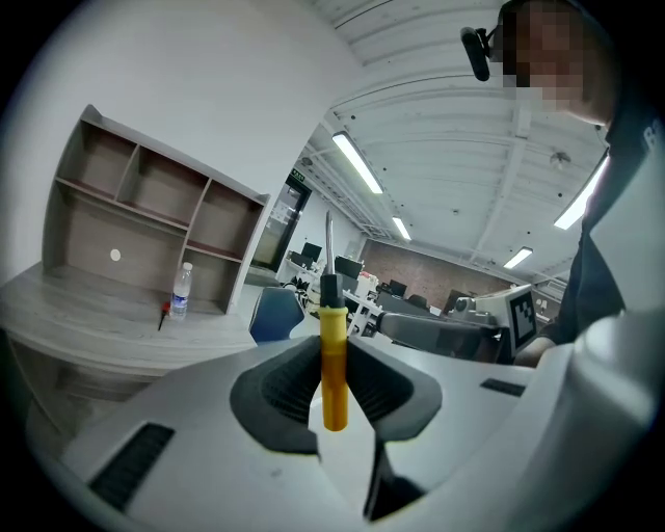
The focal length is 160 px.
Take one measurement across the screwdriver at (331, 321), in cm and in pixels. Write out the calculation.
Real size ≈ 1.8 cm
Edges: (320, 321), (345, 321)
Size in the image = 345 - 320 = 25 px
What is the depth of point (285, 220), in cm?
355.8
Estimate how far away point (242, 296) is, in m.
2.487
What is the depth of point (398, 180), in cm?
237.3
